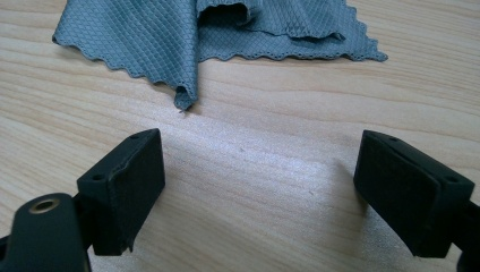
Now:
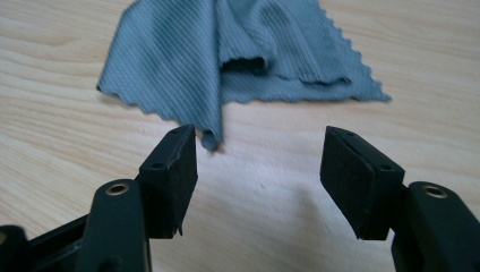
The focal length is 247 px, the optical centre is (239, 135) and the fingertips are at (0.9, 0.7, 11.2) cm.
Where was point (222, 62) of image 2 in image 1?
[199, 12]
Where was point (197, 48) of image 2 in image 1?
out of view
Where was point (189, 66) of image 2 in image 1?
[162, 16]
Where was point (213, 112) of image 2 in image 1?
[188, 68]
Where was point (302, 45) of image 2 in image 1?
out of view
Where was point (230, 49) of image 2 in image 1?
out of view
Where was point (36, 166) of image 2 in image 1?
out of view
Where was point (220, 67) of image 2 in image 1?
[197, 17]
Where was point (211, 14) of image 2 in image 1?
out of view
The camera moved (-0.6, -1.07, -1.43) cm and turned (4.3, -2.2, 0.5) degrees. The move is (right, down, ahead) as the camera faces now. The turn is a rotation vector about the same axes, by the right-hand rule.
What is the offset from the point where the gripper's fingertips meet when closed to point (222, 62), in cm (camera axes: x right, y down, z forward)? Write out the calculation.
Same point in image 1: (199, 12)
Lens distortion: small
Without the rotation = (199, 12) rotated by (-4.3, 2.2, -0.5) degrees = (209, 35)
Disparity in y = 35 - 62 = -27 px
Pixels from centre = 35 - 135 = -100 px
Depth = (focal length * move down - pixels from centre * move ahead) / disparity = (247 * (-1.07) - (-100) * (-1.43)) / (-27) = (-264.29 - 143) / (-27) = -407.29 / (-27) = 15.1 cm
Right of the camera = (x - centre x) * depth / focal length = (222 - 239) * 15.1 / 247 = -1.0 cm
Down from the camera = (y - centre y) * depth / focal length = (62 - 135) * 15.1 / 247 = -4.5 cm
From the fingertips = (right, down, depth) - fingertips = (-1.0, -4.5, 15.1) - (0.9, 0.7, 11.2) = (-1.9, -5.2, 3.9) cm
Would the fingertips close on that exact spot? no
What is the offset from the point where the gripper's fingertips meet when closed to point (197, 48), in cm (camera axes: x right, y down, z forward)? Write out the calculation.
Same point in image 1: out of view, so can't triangulate
Depth by eye ~ 14.9 cm
Right of the camera = (x - centre x) * depth / focal length = (197 - 239) * 14.9 / 247 = -2.5 cm
Down from the camera = (y - centre y) * depth / focal length = (48 - 135) * 14.9 / 247 = -5.2 cm
From the fingertips = (right, down, depth) - fingertips = (-2.5, -5.2, 14.9) - (0.9, 0.7, 11.2) = (-3.4, -5.9, 3.7) cm
Would the fingertips close on that exact spot? no
